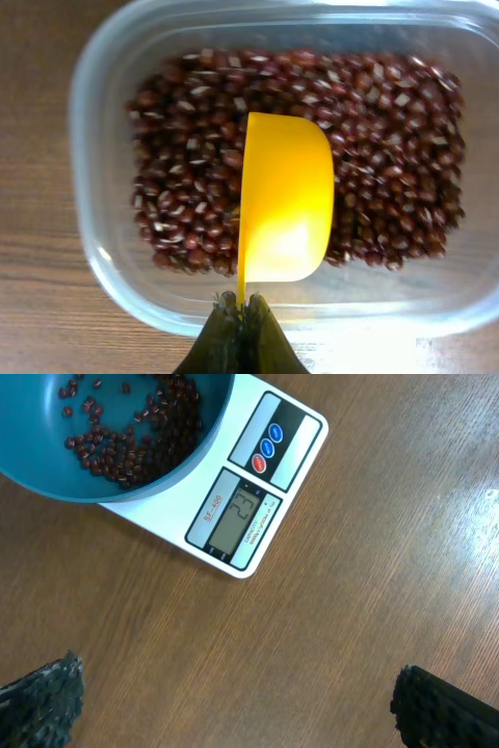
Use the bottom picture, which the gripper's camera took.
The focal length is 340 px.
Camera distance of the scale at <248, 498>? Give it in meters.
That's 0.275 m.

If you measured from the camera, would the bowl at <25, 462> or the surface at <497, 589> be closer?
The bowl at <25, 462> is closer to the camera.

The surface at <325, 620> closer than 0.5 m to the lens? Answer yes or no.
yes

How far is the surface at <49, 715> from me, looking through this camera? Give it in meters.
Somewhere near 0.079 m.

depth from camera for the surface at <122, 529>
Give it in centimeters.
Maybe 29.2 cm.

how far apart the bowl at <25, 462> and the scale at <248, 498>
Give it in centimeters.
Approximately 15.7 cm.

